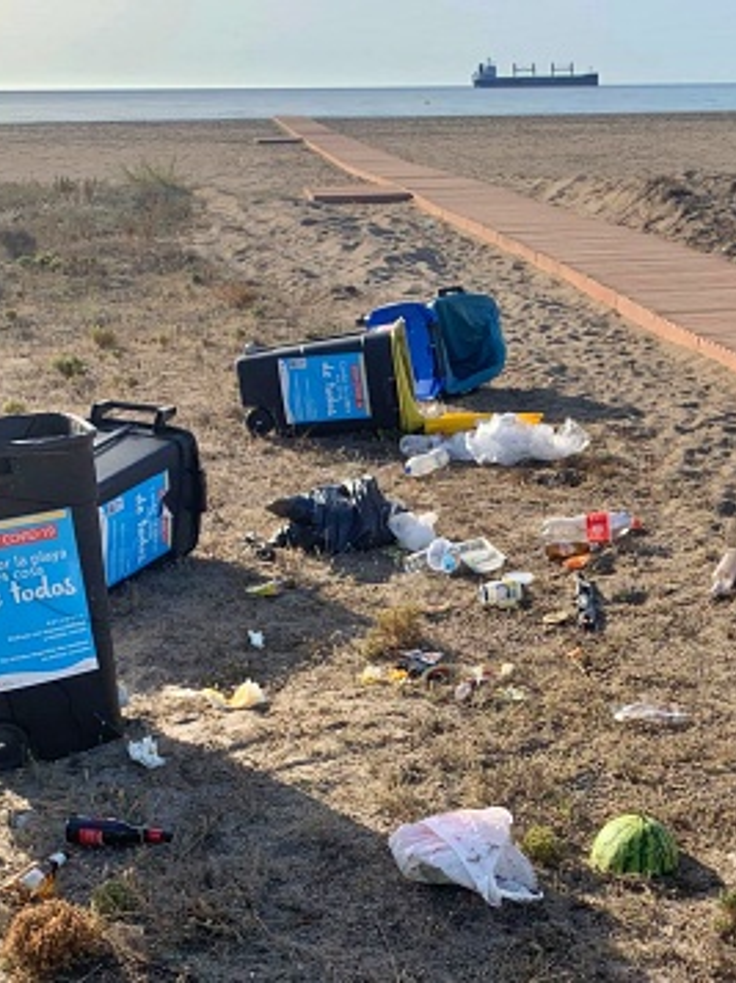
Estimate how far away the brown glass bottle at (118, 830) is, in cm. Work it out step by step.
Endpoints: (64, 831), (172, 838)
Real size: about 29.0 cm
Size in pixels = sqrt((172 - 64)^2 + (838 - 831)^2) = 108 px
Focal length: about 1230 px
Distance = focal length * real size / size in pixels = 1230 * 29.0 / 108 = 330.3 cm
